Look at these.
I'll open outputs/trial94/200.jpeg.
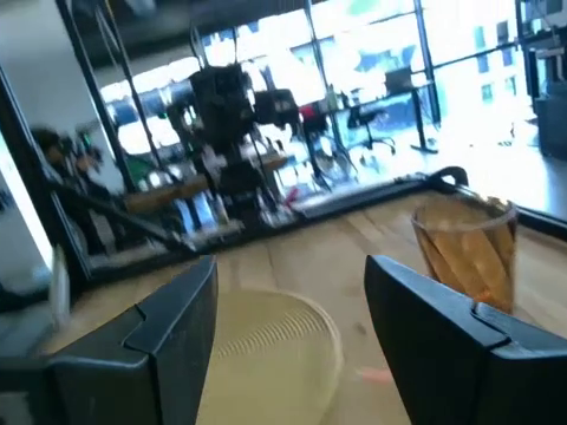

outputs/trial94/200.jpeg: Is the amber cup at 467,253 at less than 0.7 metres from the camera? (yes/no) Yes
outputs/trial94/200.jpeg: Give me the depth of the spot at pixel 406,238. 0.60 metres
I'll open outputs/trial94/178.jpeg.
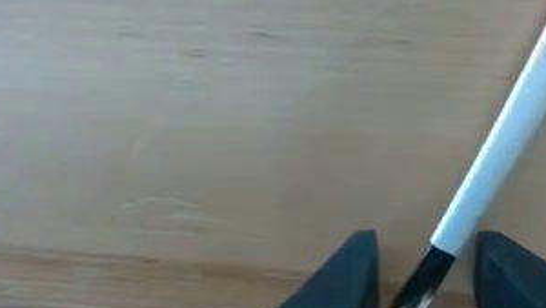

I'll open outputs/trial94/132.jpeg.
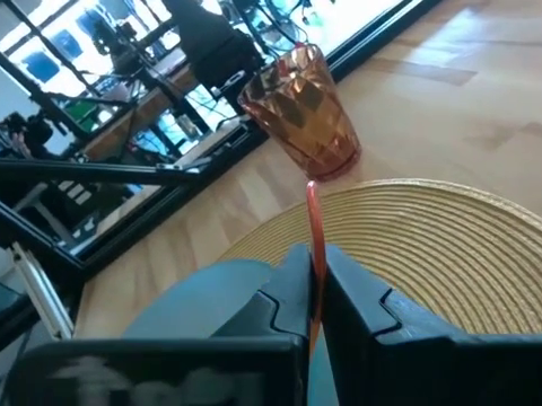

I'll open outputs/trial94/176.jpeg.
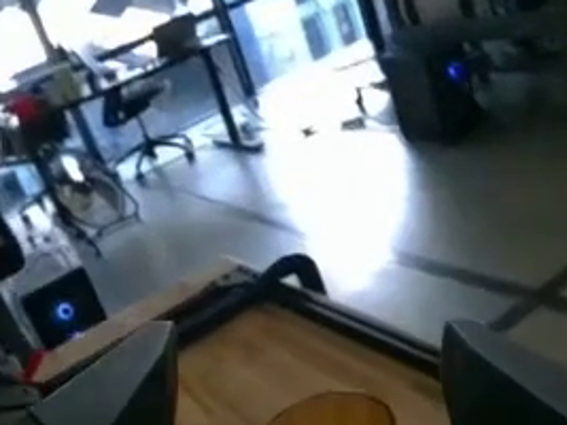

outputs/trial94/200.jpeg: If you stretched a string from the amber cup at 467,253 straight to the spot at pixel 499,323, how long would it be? 0.29 metres
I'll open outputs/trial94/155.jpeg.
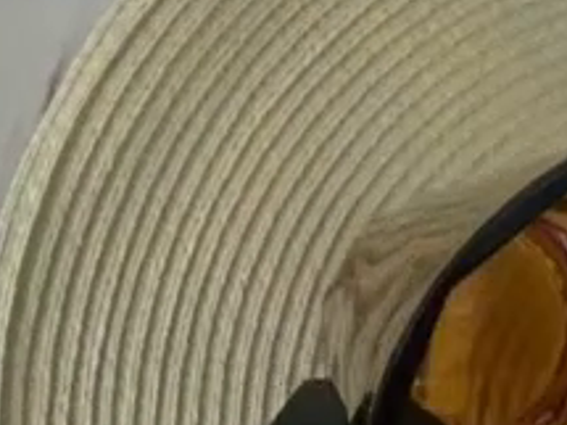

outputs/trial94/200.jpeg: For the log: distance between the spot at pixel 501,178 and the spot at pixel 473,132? 1.43 metres
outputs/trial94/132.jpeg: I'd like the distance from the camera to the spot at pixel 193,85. 1.44 metres
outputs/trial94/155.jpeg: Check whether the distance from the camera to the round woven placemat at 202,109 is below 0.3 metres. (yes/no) Yes
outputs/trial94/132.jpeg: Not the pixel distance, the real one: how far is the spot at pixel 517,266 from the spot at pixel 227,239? 0.28 metres
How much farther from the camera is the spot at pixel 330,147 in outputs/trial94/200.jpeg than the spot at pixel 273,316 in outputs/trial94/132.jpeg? 4.32 metres
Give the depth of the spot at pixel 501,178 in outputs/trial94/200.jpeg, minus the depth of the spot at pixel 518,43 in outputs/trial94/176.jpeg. -0.63 metres
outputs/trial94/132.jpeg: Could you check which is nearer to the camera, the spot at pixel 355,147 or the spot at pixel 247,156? The spot at pixel 355,147
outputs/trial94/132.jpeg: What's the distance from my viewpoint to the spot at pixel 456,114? 0.33 metres
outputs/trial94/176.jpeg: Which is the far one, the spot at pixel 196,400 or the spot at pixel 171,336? The spot at pixel 196,400
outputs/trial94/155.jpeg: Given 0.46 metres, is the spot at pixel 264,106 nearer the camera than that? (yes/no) Yes
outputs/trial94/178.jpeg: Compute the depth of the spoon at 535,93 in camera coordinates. 0.09 metres
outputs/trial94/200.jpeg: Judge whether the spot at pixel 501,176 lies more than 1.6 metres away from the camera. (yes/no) Yes
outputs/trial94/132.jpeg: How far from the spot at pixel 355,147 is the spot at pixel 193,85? 1.22 metres
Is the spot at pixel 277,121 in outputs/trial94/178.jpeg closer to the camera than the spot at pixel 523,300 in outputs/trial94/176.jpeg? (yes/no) Yes
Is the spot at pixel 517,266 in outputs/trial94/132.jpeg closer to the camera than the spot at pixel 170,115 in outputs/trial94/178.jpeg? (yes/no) No
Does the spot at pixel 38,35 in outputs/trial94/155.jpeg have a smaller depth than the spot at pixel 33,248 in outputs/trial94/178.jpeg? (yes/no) No
